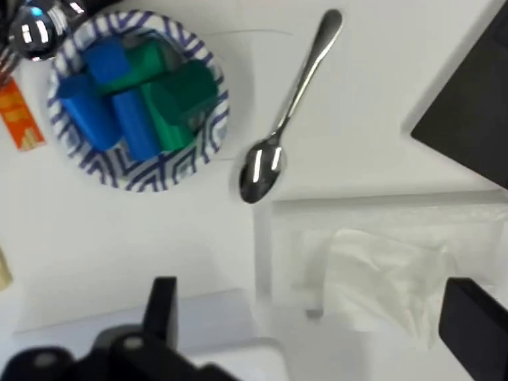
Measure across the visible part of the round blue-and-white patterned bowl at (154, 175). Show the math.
Physical size ≈ 14.9 cm
Edges: (47, 101), (228, 101)
Size in the image = 228 − 47 = 181 px
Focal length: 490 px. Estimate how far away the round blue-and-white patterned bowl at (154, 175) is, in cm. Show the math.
Depth = focal length × physical size ÷ size in the image = 490 × 14.9 ÷ 181 = 40.3 cm
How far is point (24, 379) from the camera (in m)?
0.100
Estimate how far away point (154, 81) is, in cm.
39.2
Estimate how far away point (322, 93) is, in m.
0.439
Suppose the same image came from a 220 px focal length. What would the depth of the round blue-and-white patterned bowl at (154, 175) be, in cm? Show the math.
Depth = focal length × physical size ÷ size in the image = 220 × 14.9 ÷ 181 = 18.1 cm
